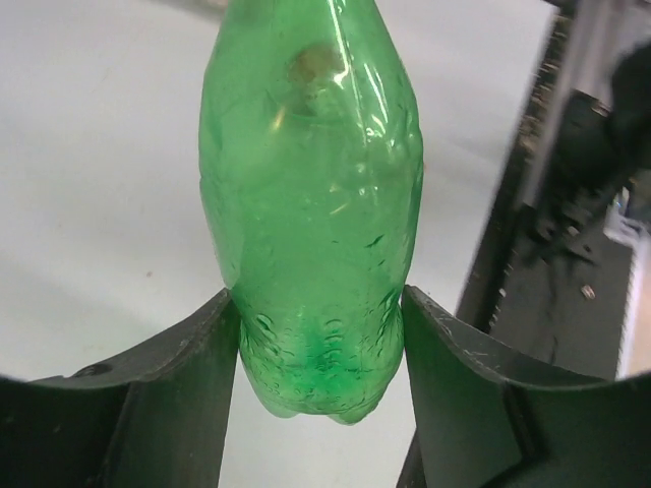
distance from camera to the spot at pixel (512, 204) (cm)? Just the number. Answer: 40.0
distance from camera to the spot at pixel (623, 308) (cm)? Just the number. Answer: 36.6
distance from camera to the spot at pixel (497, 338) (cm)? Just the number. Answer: 34.3
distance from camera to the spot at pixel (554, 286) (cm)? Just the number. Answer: 36.5
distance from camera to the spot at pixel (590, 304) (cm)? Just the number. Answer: 36.3
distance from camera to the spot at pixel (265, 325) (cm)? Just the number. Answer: 11.3
